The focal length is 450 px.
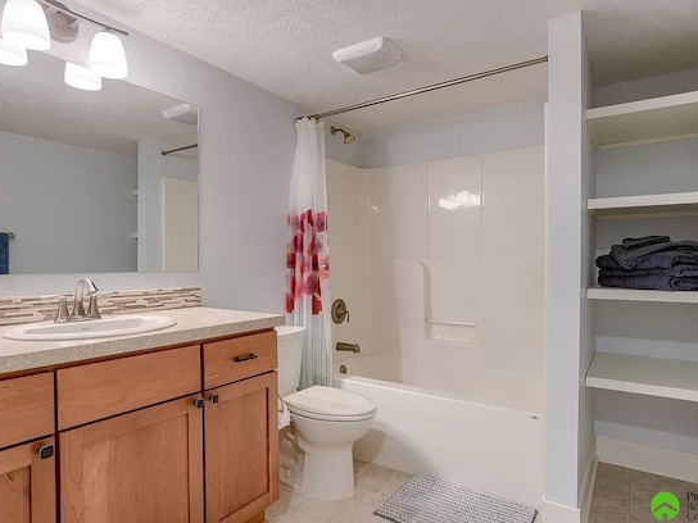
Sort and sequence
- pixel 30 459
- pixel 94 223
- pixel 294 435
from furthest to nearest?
pixel 294 435
pixel 94 223
pixel 30 459

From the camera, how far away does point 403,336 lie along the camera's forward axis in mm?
3385

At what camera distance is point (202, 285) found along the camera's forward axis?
2.27m

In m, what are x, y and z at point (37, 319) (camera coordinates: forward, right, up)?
(1.66, -1.17, -0.22)

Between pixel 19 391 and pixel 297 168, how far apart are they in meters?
1.96

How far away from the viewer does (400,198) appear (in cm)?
342

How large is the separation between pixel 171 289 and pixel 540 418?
5.97 feet

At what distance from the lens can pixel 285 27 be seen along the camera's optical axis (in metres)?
1.96

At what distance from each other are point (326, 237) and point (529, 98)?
1552 millimetres

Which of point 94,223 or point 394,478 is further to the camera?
point 394,478

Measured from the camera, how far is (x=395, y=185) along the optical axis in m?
3.44

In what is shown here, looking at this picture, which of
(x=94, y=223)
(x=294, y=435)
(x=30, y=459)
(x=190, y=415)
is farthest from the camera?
(x=294, y=435)

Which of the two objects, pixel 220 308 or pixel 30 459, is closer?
pixel 30 459

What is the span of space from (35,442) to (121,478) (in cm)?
30

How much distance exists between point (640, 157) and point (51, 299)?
2.98 meters

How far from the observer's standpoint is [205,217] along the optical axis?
2.28 metres

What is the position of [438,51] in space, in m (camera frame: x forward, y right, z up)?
(2.19, 0.44, 1.03)

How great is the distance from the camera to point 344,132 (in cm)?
319

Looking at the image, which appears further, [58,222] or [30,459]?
[58,222]

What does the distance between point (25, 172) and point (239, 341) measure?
40.2 inches

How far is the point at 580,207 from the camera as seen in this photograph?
188 cm

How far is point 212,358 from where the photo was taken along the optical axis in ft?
5.30

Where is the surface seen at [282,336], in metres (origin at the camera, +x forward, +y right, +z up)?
(2.29, -0.34, -0.39)
